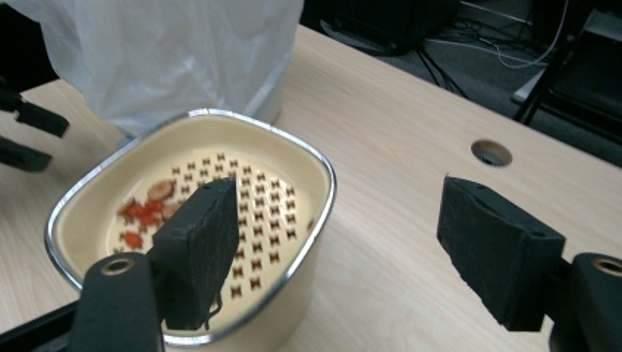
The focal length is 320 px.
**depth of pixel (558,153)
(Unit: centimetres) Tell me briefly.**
In this image, the depth of pixel (558,153) is roughly 40.4 cm.

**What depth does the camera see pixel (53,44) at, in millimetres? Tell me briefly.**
Pixel (53,44) appears at a camera distance of 298 mm.

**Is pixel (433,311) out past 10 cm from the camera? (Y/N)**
Y

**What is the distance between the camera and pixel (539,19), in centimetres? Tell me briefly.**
Measured from the camera, pixel (539,19) is 173.2 cm away.

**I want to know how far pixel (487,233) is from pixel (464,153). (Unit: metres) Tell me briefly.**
Between pixel (487,233) and pixel (464,153), the distance is 0.360 m.

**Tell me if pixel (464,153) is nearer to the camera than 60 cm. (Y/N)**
Y

